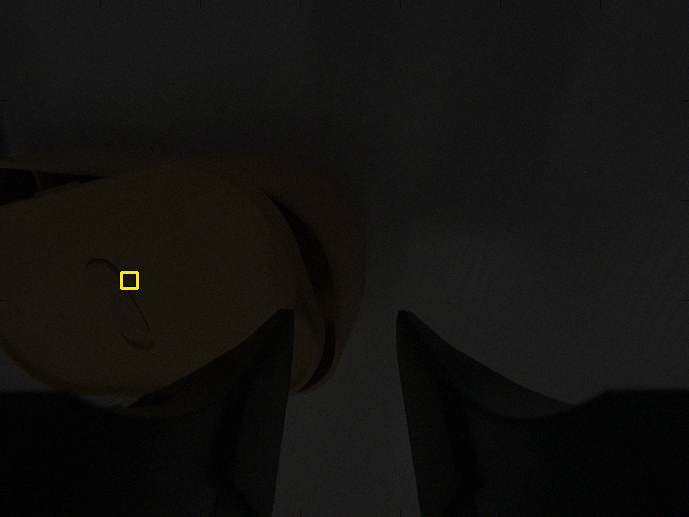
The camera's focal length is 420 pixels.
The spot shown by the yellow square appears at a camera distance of 17.4 cm.
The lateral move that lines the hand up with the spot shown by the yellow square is 8.9 cm left.
